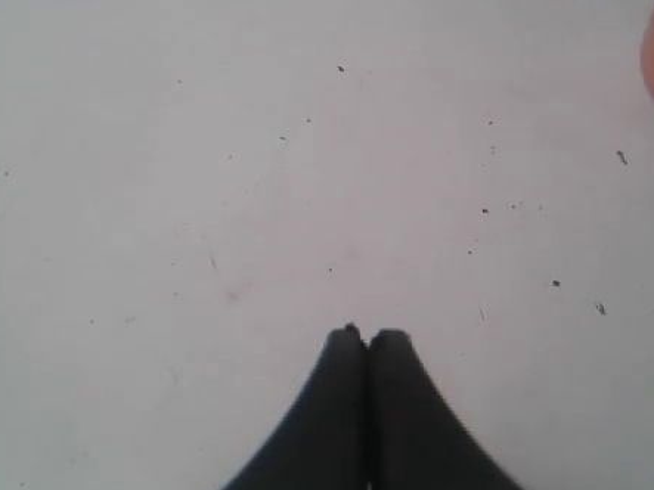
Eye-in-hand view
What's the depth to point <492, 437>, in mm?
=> 221
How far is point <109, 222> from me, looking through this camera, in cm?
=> 28.4
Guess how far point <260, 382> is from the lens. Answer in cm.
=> 23.9
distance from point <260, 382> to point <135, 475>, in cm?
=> 4.5
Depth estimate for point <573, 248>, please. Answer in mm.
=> 258
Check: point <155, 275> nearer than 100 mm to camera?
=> No
